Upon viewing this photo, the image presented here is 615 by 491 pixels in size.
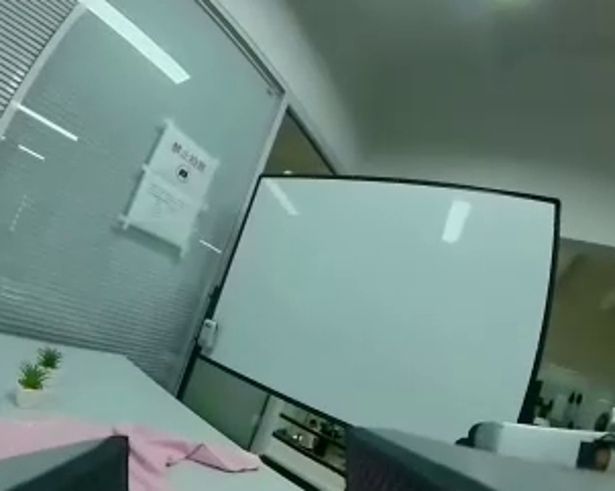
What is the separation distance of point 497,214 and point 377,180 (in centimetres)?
45.1

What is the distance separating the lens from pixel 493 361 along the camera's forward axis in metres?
0.863

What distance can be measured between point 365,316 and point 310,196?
0.551 metres

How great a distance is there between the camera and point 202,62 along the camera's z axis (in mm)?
1289

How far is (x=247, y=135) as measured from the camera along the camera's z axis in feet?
5.194

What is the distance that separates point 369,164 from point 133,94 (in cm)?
217.8

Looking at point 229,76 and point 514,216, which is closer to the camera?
point 514,216

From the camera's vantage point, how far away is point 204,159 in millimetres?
1346

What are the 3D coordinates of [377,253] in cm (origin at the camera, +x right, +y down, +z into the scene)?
(25.1, 2.7, 112.2)

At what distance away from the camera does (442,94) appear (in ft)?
9.001

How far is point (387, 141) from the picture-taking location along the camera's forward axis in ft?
9.381

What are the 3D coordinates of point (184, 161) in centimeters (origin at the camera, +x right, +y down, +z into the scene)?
(-51.6, -37.5, 124.9)

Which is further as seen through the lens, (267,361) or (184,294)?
(184,294)

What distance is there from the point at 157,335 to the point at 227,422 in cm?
99.2

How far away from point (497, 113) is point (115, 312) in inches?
129.11

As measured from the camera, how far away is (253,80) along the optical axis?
5.185ft

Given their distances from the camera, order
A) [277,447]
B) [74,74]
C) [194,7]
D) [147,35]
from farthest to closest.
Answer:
[277,447] > [194,7] > [147,35] > [74,74]

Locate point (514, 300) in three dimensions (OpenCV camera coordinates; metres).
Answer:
(0.652, 0.152, 0.910)

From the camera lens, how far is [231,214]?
5.051 ft

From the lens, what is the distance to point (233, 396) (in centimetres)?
179.3

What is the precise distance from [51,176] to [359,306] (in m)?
1.148

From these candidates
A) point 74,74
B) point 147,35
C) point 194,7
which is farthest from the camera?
point 194,7

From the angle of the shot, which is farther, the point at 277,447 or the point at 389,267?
the point at 277,447
